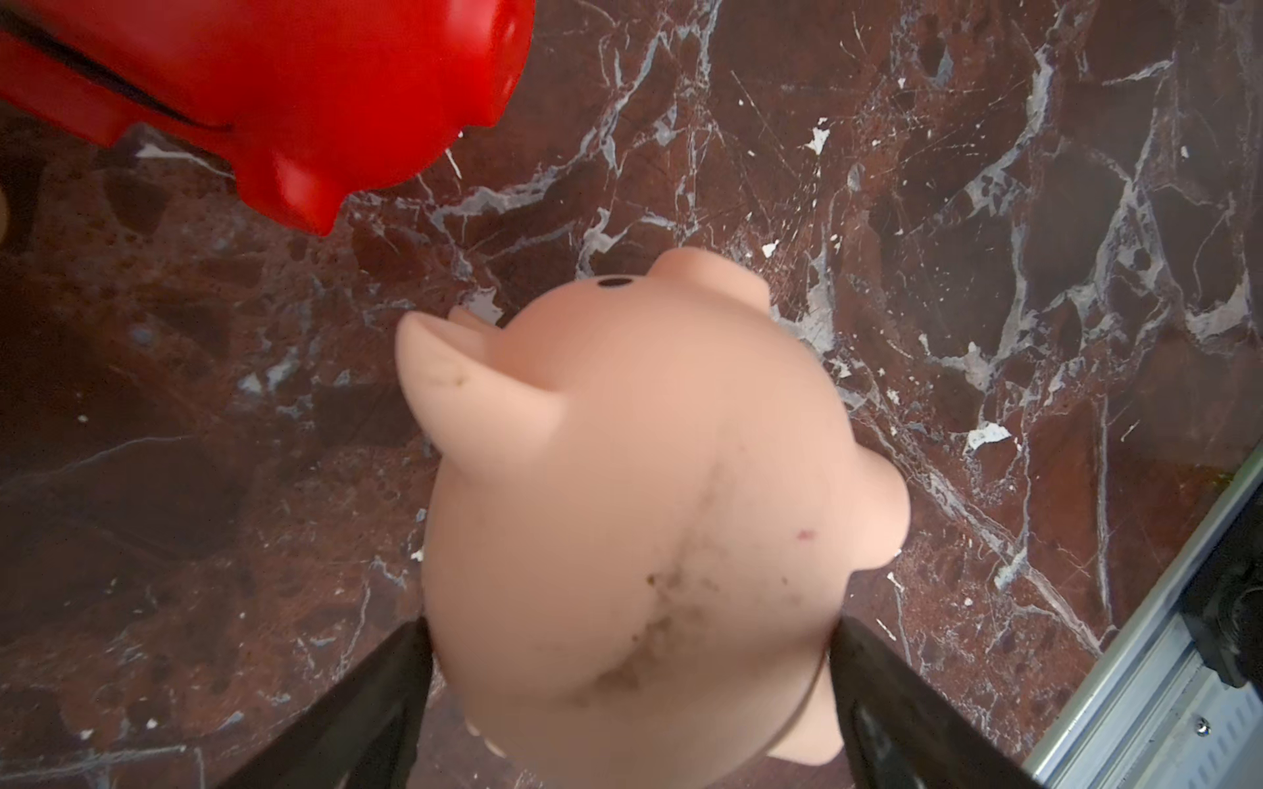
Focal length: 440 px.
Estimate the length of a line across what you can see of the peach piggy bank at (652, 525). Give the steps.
True size ≈ 10.1 cm
Endpoints: (421, 573), (898, 475)
Size in the image = √((898 − 421)² + (573 − 475)²) = 487 px
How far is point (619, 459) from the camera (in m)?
0.071
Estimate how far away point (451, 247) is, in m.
0.152
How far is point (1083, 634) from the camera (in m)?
0.244
